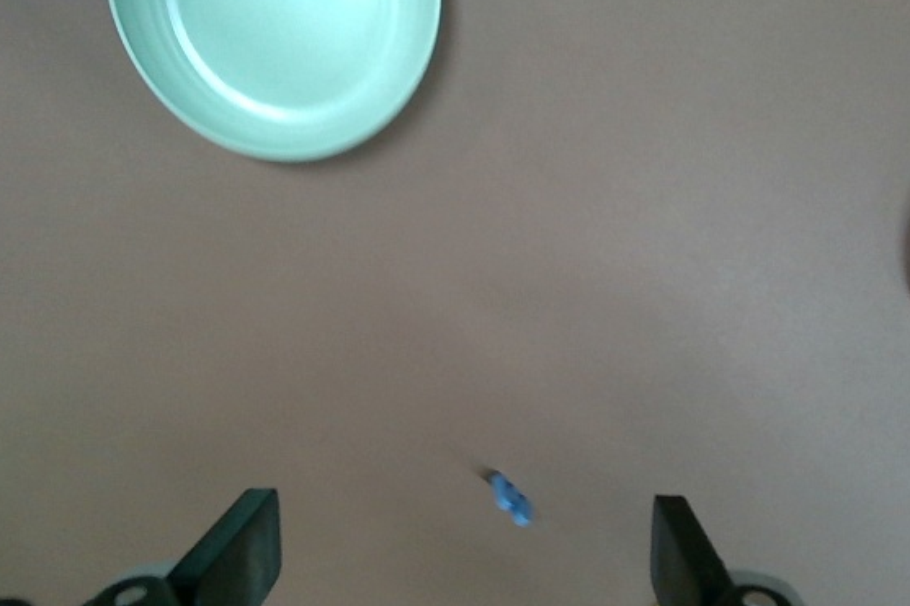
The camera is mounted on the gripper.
In the end effector's frame, the plate at column 275, row 8's up/down displacement from the approach line is 216 mm up.
The picture puts the plate at column 275, row 8 at a depth of 396 mm.
In the photo, the plate at column 275, row 8 is found to the left of the gripper.
